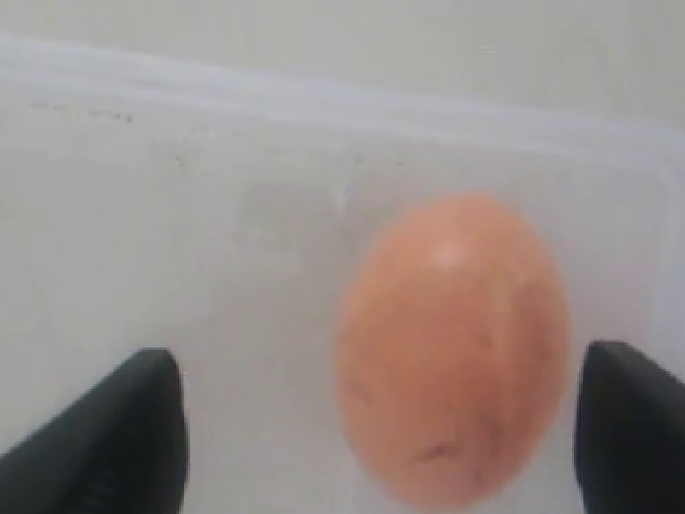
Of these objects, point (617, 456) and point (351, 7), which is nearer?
point (617, 456)

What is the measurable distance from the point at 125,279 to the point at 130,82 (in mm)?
40

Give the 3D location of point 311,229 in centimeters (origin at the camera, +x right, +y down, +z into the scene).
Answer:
(-0.6, -0.6, 17.5)

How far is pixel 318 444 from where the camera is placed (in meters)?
0.18

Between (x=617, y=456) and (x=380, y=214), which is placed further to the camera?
(x=380, y=214)

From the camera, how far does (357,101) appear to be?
0.17 m

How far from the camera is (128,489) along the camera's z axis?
9.7 centimetres

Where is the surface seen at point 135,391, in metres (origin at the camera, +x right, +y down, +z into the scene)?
(-0.027, 0.018, 0.112)

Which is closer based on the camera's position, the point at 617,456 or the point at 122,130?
the point at 617,456

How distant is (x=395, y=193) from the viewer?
17.4 centimetres

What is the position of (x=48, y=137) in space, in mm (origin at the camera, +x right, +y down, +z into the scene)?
(-59, -24, 174)

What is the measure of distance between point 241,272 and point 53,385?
0.05 meters

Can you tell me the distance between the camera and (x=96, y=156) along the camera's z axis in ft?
0.57

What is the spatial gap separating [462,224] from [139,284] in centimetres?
6.8

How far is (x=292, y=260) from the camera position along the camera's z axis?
0.578 ft

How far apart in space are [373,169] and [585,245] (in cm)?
4.7

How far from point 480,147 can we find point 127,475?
104mm

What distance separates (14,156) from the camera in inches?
6.86

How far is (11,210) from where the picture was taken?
176mm

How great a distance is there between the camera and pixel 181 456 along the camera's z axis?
11.3 cm

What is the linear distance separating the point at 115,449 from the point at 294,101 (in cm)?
9.4
